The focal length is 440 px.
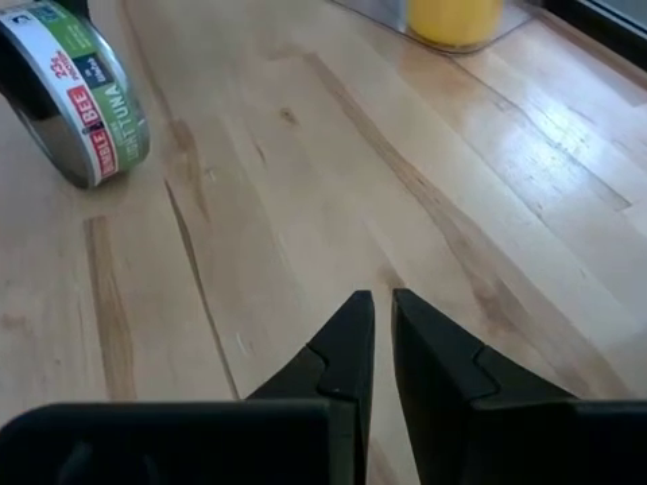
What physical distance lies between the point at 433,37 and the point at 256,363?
0.930ft

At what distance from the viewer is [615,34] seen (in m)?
0.34

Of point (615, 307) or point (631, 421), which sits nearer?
point (631, 421)

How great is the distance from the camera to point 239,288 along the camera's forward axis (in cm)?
20.6

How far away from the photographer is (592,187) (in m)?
0.25

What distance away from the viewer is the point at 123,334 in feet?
0.63

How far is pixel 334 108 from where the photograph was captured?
0.29m

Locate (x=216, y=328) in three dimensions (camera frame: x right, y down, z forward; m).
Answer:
(-0.046, 0.037, 0.193)

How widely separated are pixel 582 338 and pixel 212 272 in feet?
0.56

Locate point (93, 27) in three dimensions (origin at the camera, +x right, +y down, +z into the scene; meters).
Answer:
(-0.105, -0.099, 0.208)

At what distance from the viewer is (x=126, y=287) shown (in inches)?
8.14

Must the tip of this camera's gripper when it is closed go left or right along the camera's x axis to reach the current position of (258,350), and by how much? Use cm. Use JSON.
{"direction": "left", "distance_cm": 4.4}

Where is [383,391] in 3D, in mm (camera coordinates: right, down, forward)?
(24, 59, 175)

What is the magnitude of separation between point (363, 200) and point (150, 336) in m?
0.12

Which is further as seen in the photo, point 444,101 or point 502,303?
point 444,101

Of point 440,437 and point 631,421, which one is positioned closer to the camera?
point 631,421

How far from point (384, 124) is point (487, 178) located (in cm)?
7.5

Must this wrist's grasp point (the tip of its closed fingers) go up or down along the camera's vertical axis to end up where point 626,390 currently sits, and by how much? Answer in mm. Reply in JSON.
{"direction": "down", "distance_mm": 42}

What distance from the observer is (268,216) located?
0.768ft

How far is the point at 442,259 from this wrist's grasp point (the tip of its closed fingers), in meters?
0.12

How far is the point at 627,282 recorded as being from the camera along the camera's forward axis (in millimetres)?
205

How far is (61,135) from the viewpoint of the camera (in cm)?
20.7

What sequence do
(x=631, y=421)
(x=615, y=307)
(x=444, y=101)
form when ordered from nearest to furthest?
(x=631, y=421), (x=615, y=307), (x=444, y=101)

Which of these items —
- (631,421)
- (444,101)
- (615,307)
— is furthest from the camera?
(444,101)

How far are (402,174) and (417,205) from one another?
25 millimetres

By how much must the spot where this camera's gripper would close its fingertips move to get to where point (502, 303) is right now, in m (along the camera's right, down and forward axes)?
(0.065, 0.010, 0.091)

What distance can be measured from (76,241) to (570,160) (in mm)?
280
